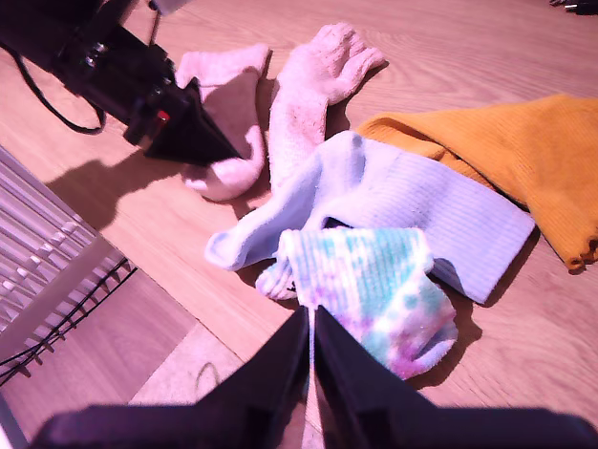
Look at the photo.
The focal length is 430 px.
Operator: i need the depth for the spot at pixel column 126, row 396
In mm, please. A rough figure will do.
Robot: around 1146 millimeters
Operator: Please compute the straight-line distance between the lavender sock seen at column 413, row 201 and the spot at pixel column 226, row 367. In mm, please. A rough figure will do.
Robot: around 927 millimeters
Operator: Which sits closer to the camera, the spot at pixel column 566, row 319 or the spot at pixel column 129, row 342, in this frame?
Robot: the spot at pixel column 566, row 319
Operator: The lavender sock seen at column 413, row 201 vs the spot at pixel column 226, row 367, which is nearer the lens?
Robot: the lavender sock seen at column 413, row 201
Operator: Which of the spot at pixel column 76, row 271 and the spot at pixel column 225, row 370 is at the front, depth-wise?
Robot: the spot at pixel column 225, row 370
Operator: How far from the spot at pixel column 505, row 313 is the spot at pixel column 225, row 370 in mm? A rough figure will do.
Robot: around 937 millimeters
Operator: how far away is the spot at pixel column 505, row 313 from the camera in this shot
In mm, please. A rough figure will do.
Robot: around 256 millimeters
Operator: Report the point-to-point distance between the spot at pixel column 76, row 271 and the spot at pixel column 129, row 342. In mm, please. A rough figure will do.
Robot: around 272 millimeters
